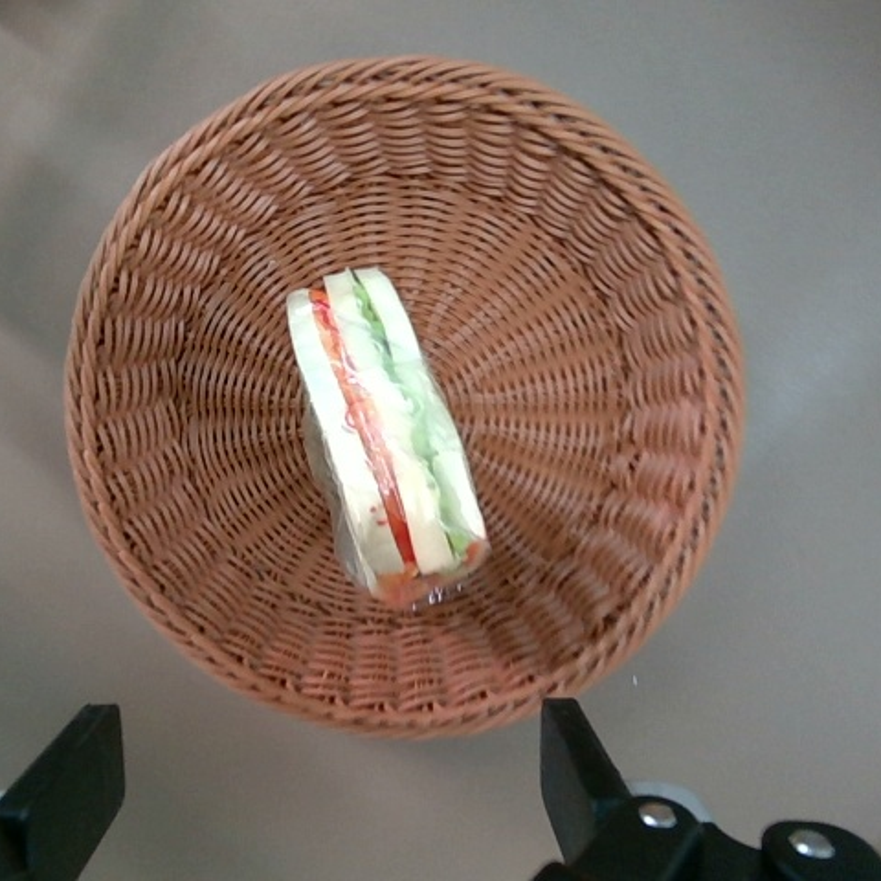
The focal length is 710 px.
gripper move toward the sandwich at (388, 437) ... 1.6 centimetres to the right / 4.0 centimetres up / 11.0 centimetres forward.
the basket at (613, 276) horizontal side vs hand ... Right.
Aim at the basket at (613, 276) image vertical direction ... Up.
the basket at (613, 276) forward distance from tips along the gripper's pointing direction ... 17.5 centimetres.
